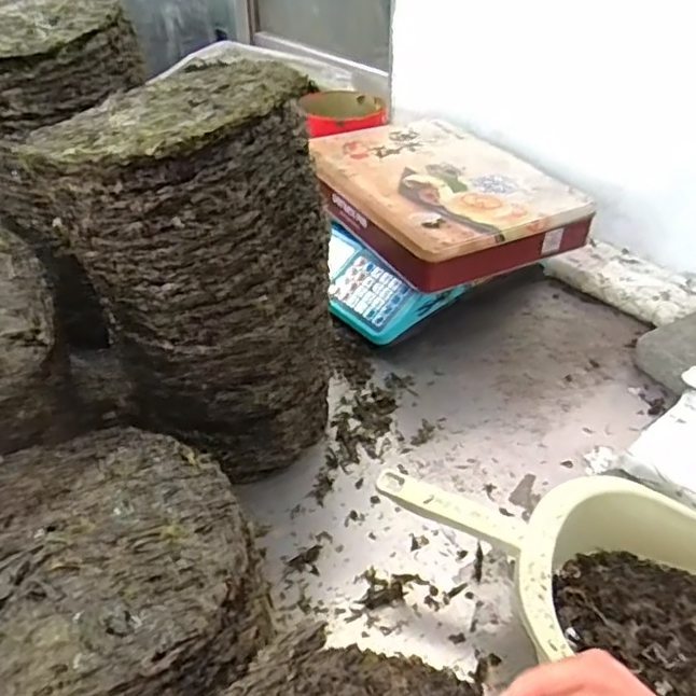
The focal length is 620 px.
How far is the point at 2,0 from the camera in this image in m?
0.69

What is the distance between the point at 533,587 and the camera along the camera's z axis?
1.515 feet

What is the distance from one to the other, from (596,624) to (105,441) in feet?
1.38

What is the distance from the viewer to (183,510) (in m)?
0.40

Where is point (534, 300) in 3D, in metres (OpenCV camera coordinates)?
(0.291, -0.075, 0.969)

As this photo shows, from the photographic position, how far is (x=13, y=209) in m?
0.71

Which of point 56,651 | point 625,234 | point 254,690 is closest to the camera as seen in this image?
point 254,690

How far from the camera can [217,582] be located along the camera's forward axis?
0.36m

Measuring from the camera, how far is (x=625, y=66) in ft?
3.21

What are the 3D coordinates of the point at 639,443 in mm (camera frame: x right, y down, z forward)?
(333, 109, 710)

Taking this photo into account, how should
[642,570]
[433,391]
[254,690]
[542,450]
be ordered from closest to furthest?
[254,690]
[642,570]
[542,450]
[433,391]

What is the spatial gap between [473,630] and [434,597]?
0.138 feet

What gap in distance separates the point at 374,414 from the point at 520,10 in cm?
82.2

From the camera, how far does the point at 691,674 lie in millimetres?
486

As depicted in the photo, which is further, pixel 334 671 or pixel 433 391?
pixel 433 391

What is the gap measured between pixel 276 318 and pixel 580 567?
36.0cm

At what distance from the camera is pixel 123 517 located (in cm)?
39.9

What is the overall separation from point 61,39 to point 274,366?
38.9 centimetres

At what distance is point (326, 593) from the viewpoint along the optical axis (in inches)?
21.94

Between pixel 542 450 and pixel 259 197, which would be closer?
pixel 259 197

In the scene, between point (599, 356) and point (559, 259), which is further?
point (559, 259)

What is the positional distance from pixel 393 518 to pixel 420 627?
0.11 metres

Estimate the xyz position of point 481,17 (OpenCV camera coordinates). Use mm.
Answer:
(256, -634, 1194)
